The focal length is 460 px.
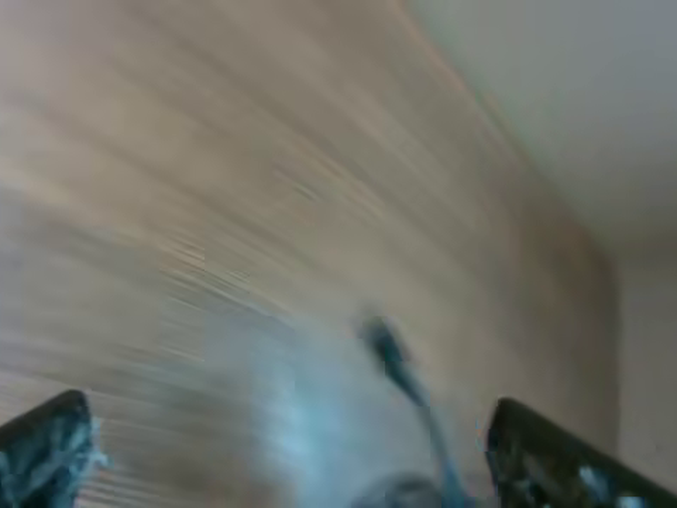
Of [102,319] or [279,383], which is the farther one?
[279,383]

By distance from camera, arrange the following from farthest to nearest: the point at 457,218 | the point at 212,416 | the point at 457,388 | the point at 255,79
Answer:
the point at 457,218 → the point at 457,388 → the point at 255,79 → the point at 212,416

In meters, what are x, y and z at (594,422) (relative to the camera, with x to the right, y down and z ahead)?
(0.426, 0.282, 0.802)

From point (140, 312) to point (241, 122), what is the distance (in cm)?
15.7

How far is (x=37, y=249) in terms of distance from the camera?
8.94 inches

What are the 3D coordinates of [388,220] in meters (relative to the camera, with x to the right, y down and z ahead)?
(0.047, -0.032, 0.449)

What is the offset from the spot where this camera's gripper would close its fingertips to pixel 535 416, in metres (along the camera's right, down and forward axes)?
(0.045, -0.005, -0.009)

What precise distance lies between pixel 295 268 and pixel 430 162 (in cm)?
23.5

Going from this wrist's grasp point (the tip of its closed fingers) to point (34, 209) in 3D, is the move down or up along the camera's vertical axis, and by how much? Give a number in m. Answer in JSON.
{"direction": "up", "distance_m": 0.058}

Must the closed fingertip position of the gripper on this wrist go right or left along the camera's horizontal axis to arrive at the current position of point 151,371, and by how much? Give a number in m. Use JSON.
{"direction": "left", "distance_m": 0.103}

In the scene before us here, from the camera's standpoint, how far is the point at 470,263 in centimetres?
55.6

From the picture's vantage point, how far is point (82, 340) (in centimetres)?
23.9

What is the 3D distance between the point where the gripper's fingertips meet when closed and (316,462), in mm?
289

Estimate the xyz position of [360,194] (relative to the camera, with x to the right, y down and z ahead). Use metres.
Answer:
(0.019, -0.055, 0.423)

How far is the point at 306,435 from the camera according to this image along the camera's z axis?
34.9cm

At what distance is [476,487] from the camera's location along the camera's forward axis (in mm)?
517

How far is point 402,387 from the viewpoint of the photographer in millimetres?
440

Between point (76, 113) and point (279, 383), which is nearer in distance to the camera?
point (76, 113)

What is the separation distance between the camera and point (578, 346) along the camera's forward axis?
2.571ft

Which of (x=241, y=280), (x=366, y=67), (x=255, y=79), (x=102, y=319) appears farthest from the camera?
(x=366, y=67)

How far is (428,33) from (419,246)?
0.254 m

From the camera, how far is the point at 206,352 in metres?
0.294

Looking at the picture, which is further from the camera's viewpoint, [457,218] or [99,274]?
[457,218]

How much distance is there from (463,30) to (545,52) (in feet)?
0.317

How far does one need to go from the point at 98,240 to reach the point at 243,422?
0.507 ft

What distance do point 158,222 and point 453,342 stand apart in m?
0.352

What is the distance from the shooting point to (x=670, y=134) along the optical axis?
62.1 centimetres
